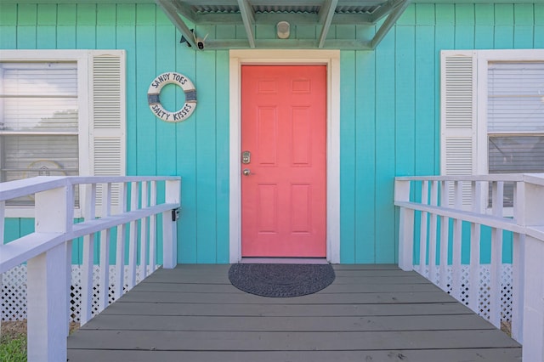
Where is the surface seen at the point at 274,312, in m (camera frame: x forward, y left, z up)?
(1.81, -0.02, -0.79)

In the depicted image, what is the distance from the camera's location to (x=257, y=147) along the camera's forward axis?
288cm

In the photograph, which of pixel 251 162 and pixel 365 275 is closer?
pixel 365 275

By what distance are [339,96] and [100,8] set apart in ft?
7.61

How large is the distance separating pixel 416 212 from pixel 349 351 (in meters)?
1.85

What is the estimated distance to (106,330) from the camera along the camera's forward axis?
160 centimetres

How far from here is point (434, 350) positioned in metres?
1.44

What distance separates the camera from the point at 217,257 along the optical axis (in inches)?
110

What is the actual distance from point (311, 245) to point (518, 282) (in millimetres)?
1614

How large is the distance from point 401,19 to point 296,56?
102cm

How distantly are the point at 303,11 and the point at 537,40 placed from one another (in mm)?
2171

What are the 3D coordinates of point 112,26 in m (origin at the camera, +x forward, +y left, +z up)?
(2.77, 1.46, 1.41)

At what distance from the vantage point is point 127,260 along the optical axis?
2.76m

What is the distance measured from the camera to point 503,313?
2.83 meters

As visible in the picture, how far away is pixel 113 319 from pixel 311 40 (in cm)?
255

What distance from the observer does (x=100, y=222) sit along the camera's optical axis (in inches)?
64.9

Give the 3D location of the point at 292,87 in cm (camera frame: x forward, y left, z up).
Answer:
(284, -20, 88)

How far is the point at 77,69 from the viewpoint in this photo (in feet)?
9.09

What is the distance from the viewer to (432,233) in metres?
2.27
